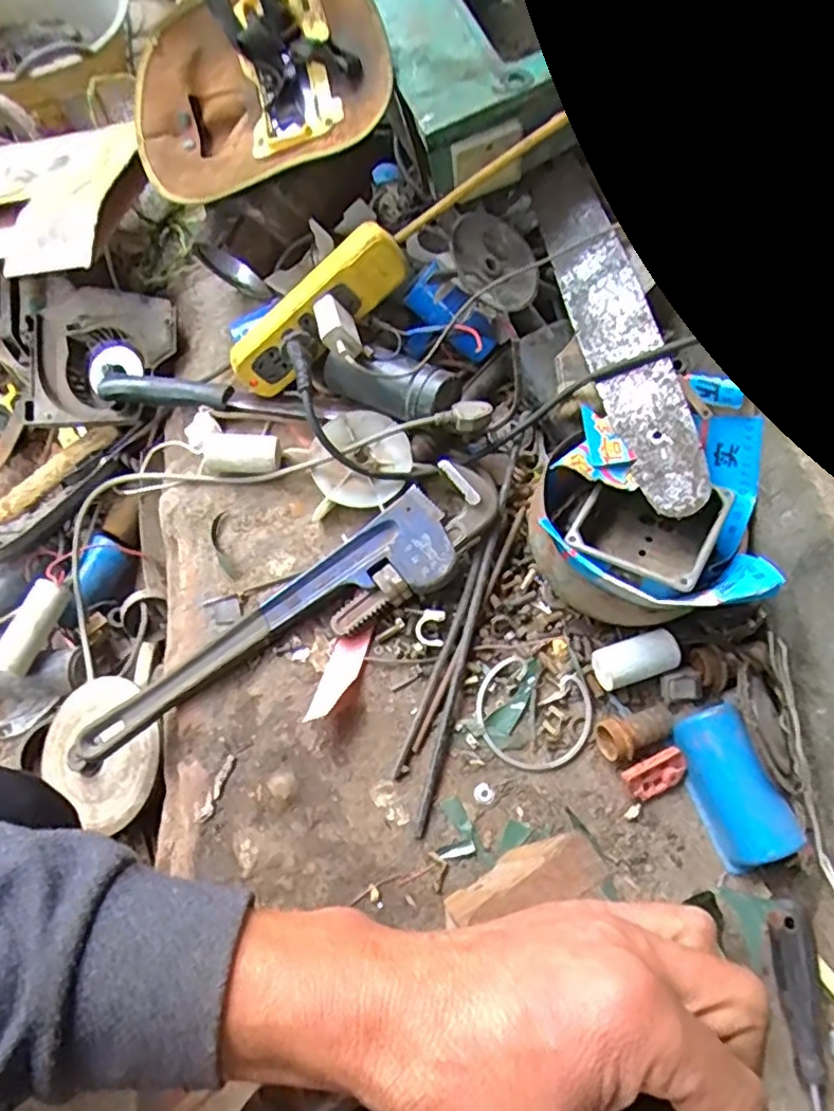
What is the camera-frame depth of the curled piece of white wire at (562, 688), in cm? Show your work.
Edge pixels: (474, 714), (594, 714)
Real size parallel to the image plane ~ 10.0 cm
Apparent size = 594 - 474 = 120 px
Focal length ~ 670 px
Distance from the camera = focal length * real size / apparent size = 670 * 10.0 / 120 = 55.8 cm
